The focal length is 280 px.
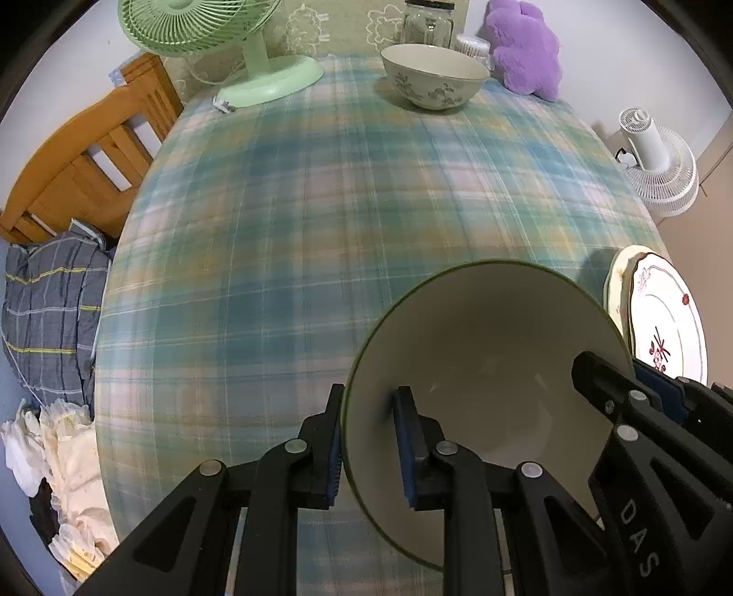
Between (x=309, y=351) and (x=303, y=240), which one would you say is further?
(x=303, y=240)

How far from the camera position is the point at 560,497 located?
1.89 inches

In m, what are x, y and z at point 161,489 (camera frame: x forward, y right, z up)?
(0.145, -0.164, -0.133)

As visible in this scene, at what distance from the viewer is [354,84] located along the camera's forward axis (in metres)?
0.289

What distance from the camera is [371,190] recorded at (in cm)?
22.3

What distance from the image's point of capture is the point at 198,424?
0.538 ft

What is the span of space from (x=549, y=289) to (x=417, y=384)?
77 millimetres

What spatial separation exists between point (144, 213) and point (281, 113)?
201 millimetres

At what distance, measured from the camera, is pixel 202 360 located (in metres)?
0.178

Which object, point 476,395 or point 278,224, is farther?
point 278,224

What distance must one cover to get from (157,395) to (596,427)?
0.284 m

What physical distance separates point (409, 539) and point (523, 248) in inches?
8.79

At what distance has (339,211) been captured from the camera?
21.5 cm

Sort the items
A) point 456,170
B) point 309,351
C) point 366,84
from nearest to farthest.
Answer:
point 309,351 < point 456,170 < point 366,84

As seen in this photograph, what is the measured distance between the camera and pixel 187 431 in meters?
0.162

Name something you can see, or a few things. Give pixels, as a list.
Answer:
- smaller floral bowl (435, 76)
- red motif (659, 350)
- green desk fan (257, 58)

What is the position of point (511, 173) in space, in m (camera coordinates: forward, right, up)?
(0.237, 0.148, 0.152)

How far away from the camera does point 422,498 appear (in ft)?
0.207
